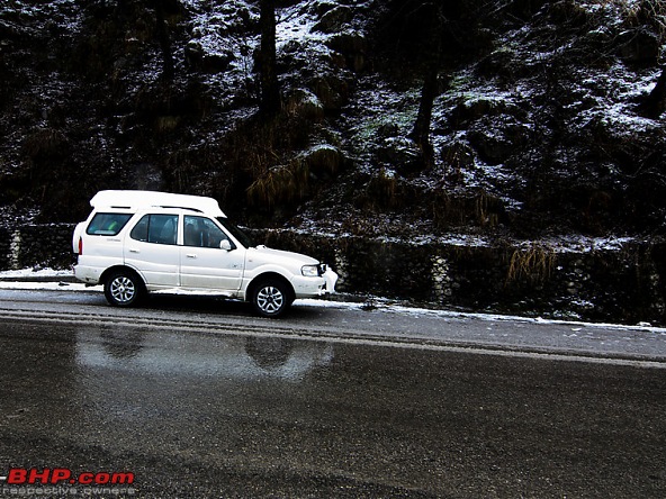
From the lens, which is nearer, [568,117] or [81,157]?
[568,117]

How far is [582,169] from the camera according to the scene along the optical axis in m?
12.2

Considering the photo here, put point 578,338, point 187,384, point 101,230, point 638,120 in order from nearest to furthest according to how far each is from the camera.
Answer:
point 187,384 < point 578,338 < point 101,230 < point 638,120

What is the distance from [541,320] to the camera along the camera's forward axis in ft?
28.9

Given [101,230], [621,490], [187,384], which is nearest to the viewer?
[621,490]

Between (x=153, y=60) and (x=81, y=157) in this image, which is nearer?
(x=81, y=157)

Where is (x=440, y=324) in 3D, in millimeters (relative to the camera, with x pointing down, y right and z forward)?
(1396, 2018, 8144)

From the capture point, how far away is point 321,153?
47.8 feet

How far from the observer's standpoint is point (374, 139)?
1540cm

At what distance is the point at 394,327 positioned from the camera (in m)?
7.73

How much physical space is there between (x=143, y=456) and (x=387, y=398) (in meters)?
2.13

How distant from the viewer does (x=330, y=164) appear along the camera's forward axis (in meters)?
14.5

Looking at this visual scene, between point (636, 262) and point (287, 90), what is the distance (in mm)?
13485

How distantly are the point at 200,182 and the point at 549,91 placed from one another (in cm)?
1248

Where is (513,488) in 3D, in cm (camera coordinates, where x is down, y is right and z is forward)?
(152, 115, 274)

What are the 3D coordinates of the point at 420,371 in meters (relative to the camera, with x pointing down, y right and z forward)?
(1.42, 1.03, 5.12)

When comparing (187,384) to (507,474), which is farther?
(187,384)

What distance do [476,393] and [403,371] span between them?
96cm

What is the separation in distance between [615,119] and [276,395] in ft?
45.1

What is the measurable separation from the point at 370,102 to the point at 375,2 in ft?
25.4

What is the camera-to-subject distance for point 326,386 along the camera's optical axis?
4.56 m

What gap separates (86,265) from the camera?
8.74 metres

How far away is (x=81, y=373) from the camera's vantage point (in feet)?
15.8
